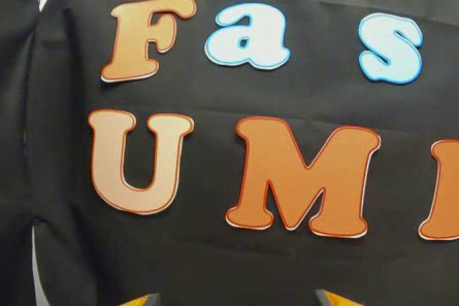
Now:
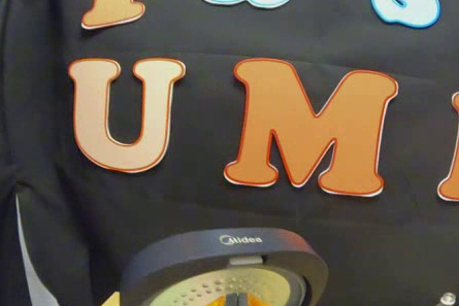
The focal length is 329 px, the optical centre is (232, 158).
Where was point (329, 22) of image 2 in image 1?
[321, 81]
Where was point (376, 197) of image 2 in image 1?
[361, 238]
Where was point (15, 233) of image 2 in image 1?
[30, 262]
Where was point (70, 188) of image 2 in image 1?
[84, 225]
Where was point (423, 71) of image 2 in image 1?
[405, 124]
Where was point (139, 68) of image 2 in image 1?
[153, 122]
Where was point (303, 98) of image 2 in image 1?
[296, 152]
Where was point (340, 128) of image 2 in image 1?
[329, 178]
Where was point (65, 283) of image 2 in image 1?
out of view
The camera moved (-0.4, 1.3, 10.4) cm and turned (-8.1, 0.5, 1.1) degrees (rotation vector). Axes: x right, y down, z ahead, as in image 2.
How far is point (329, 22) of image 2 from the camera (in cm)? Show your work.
Match in image 1: (321, 81)
Lens distortion: too large to triangulate
Estimated depth: about 68.3 cm
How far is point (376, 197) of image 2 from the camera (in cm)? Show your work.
Match in image 1: (361, 238)
Lens distortion: too large to triangulate
Estimated depth: about 71.1 cm
